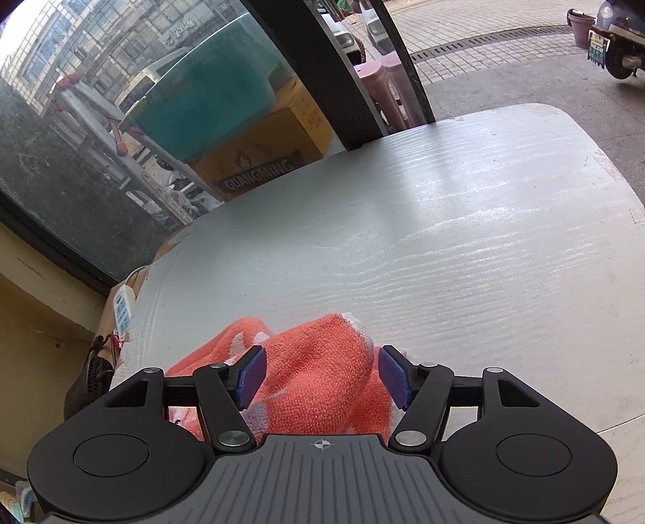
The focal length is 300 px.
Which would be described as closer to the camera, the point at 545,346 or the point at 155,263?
the point at 545,346

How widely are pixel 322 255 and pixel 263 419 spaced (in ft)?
0.589

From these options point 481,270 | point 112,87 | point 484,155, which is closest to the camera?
point 481,270

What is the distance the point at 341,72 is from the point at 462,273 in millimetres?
243

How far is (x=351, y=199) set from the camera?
293 mm

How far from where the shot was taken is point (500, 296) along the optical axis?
0.172 m

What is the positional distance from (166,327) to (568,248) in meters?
0.427

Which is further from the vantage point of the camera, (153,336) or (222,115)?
(222,115)

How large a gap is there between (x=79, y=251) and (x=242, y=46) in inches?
25.45

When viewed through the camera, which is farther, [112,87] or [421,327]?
[112,87]

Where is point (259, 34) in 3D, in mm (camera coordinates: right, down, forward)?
(-85, -323, 296)

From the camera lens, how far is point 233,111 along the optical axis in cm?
41.7

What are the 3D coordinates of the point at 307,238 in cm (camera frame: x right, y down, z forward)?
(-1.5, -4.0, 29.5)

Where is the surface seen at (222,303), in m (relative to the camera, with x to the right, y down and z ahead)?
(-0.108, 0.026, 0.310)

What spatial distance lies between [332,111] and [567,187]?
0.858 feet

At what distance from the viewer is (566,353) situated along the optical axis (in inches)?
5.10

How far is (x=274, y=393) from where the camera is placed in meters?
0.125

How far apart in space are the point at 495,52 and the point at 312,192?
2.875 metres

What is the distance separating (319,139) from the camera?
477 mm

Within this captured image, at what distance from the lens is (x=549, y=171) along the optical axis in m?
0.192

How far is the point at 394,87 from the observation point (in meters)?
1.491

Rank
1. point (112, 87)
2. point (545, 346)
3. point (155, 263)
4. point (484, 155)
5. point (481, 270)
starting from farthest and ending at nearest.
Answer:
point (155, 263)
point (112, 87)
point (484, 155)
point (481, 270)
point (545, 346)

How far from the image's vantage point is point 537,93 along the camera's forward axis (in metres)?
1.285
